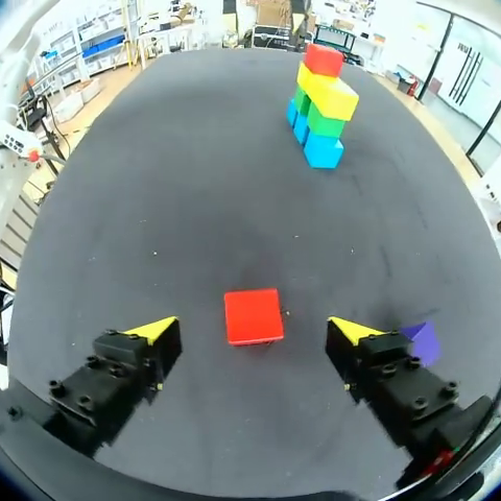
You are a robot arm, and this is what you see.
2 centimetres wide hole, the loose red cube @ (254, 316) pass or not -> no
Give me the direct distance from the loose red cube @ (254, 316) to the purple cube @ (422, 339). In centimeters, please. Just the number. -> 11.9
